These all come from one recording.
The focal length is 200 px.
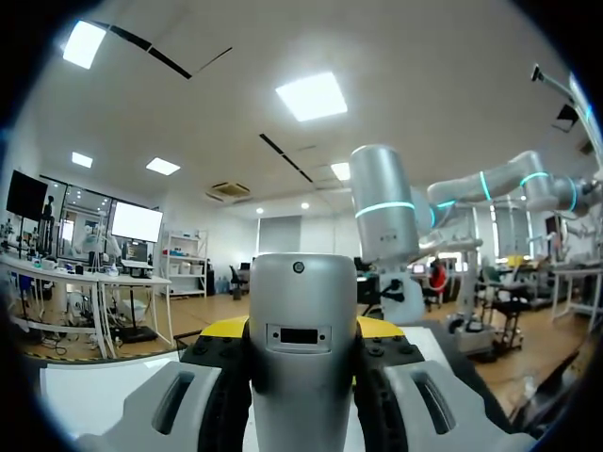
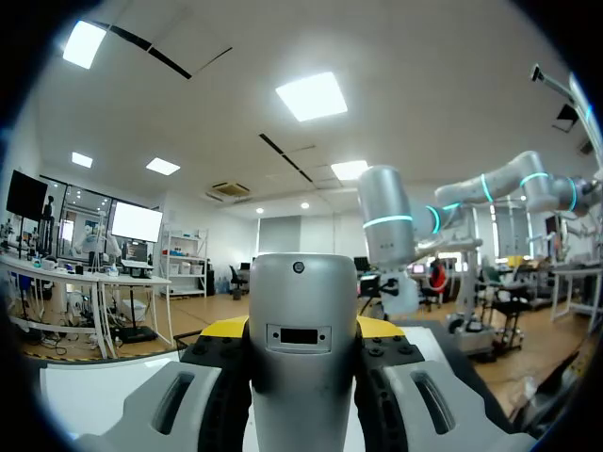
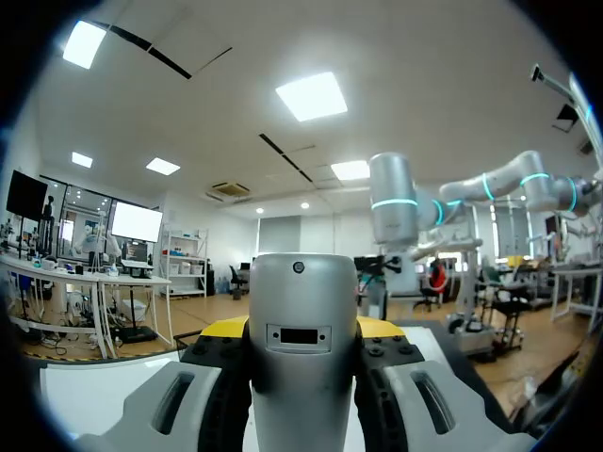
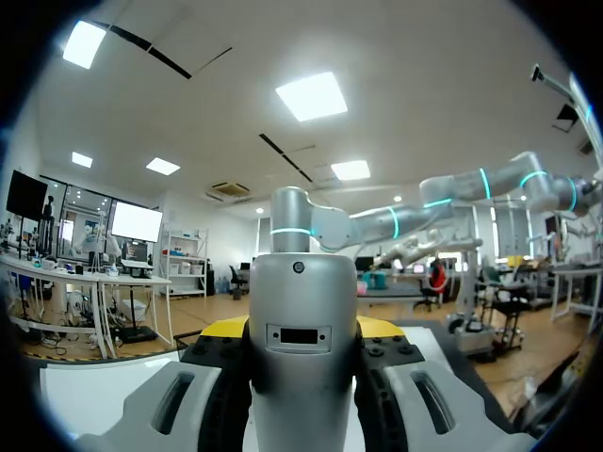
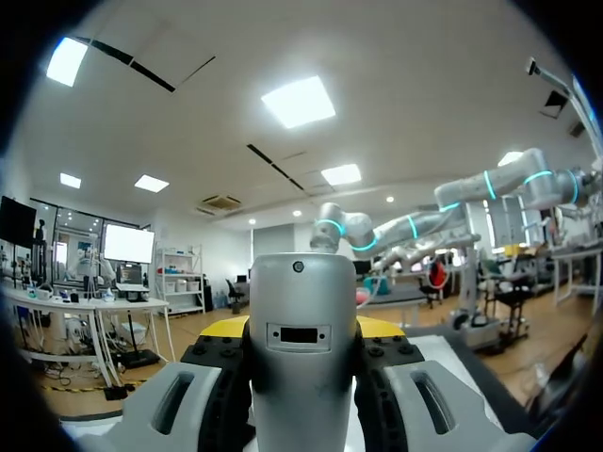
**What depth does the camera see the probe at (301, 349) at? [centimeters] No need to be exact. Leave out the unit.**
7

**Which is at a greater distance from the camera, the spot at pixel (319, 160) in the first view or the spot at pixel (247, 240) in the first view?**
spot at pixel (247, 240) in the first view

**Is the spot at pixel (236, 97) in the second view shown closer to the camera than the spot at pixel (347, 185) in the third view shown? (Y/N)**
Y

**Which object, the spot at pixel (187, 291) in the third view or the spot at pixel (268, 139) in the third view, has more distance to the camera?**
spot at pixel (187, 291) in the third view

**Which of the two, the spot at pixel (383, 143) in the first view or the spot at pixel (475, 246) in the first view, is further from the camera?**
spot at pixel (383, 143) in the first view

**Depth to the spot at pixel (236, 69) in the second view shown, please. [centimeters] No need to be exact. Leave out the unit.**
132

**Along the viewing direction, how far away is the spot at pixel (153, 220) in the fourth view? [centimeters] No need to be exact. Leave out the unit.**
176

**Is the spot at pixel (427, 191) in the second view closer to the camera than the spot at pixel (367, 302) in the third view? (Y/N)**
N

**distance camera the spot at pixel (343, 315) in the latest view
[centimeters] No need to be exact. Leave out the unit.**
8

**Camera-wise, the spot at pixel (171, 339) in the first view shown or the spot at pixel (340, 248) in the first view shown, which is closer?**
spot at pixel (171, 339) in the first view shown

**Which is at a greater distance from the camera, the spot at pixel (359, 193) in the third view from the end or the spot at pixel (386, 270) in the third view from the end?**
spot at pixel (359, 193) in the third view from the end

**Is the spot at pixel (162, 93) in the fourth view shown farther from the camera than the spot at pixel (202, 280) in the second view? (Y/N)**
N

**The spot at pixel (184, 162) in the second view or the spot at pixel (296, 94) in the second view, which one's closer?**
spot at pixel (296, 94) in the second view

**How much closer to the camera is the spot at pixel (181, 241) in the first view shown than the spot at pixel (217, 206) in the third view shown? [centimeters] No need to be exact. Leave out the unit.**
98

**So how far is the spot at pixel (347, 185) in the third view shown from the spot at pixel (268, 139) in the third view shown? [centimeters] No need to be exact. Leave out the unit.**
212

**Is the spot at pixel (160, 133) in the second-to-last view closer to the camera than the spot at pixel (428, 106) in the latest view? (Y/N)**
N

